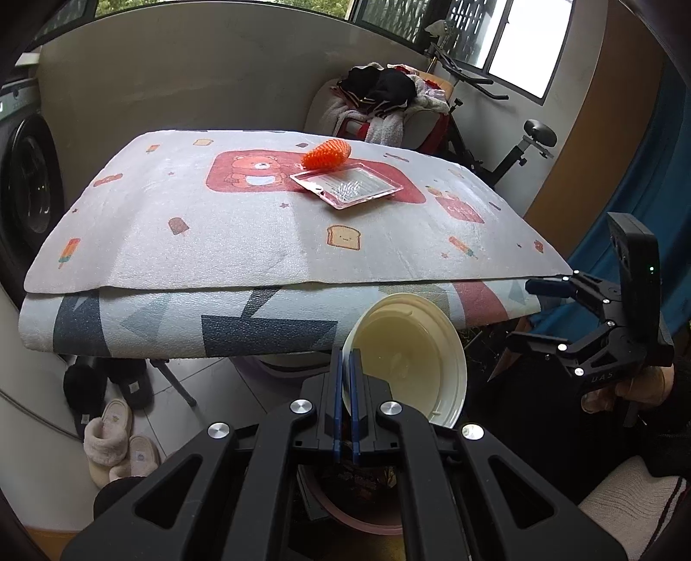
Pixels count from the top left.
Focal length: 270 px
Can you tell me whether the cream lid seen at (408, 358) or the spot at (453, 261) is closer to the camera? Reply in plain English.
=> Of the two, the cream lid seen at (408, 358) and the spot at (453, 261), the one nearest the camera is the cream lid seen at (408, 358).
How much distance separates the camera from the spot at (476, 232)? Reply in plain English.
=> The camera sees the spot at (476, 232) at a depth of 417 mm.
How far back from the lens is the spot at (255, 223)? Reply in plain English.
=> The spot at (255, 223) is at a depth of 295 mm.
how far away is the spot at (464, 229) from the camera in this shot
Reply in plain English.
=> The camera is separated from the spot at (464, 229) by 412 mm.
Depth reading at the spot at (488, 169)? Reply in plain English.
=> The distance between the lens and the spot at (488, 169) is 1408 mm.
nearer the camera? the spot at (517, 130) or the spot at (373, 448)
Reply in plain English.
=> Out of the spot at (517, 130) and the spot at (373, 448), closest to the camera is the spot at (373, 448).
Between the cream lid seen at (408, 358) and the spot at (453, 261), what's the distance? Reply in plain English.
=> The Euclidean distance from the cream lid seen at (408, 358) to the spot at (453, 261) measures 226 mm.
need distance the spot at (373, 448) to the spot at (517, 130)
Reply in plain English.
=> The vector from the spot at (373, 448) to the spot at (517, 130) has a length of 1836 mm.
